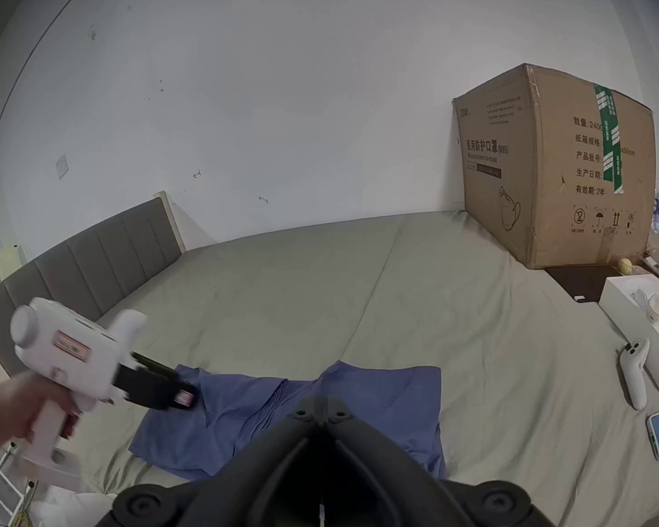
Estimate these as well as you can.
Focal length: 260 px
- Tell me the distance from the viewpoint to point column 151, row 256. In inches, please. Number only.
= 43.8
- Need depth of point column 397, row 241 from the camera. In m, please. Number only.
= 0.816
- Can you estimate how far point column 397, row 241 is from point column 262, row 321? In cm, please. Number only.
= 50.4
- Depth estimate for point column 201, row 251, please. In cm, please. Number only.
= 125.9
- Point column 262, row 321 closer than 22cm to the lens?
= No
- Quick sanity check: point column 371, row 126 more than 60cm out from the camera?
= Yes
